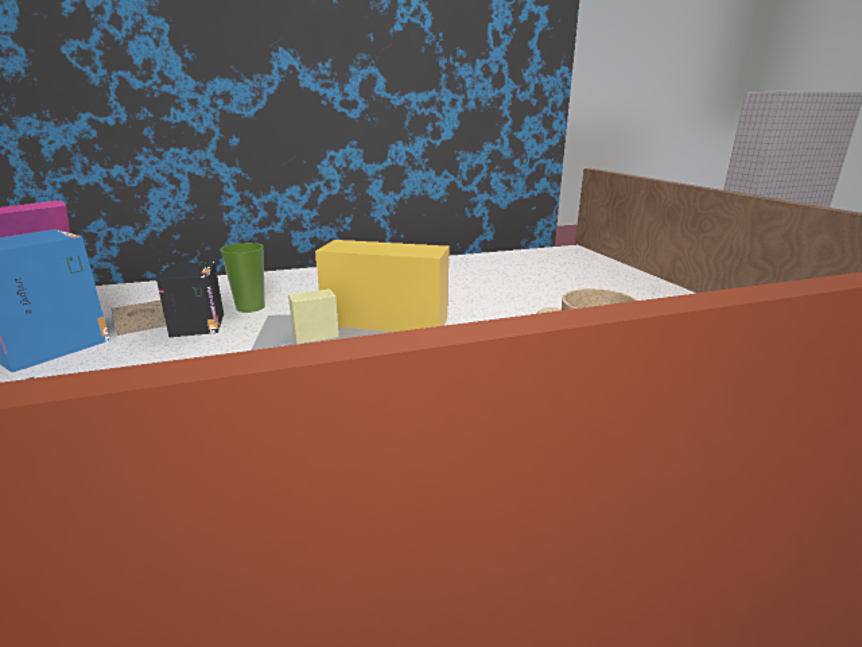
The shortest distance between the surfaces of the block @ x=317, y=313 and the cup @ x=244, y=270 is 12.8 centimeters.
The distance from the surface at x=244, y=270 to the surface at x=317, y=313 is 17.8 centimeters.
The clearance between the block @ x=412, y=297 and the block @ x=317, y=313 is 0.8 centimeters.
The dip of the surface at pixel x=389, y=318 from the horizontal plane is 90 degrees.
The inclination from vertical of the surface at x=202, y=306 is 0 degrees.
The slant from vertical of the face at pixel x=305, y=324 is 0 degrees.
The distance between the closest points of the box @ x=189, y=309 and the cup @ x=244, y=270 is 1.5 centimeters.
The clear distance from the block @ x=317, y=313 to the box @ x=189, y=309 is 11.7 centimeters.
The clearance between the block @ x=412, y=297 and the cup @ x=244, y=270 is 12.0 centimeters.
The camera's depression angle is 23 degrees.
